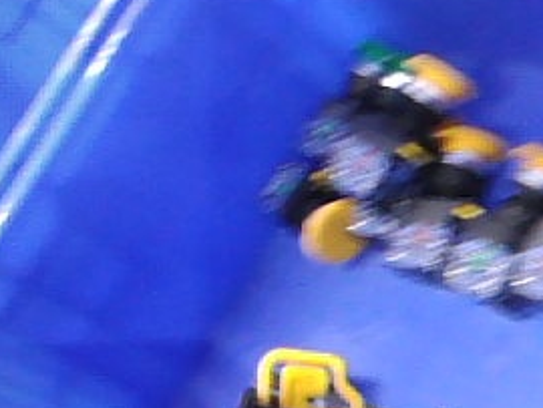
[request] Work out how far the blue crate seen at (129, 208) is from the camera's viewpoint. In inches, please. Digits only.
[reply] 22.5
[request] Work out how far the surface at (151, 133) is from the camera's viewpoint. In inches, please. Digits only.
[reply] 22.4
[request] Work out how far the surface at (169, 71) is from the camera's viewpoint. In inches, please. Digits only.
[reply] 22.3
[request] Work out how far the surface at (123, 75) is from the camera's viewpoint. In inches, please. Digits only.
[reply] 21.7
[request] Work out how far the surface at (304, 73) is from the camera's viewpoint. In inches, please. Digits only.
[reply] 24.1
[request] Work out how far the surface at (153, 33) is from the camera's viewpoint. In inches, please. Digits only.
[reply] 21.9
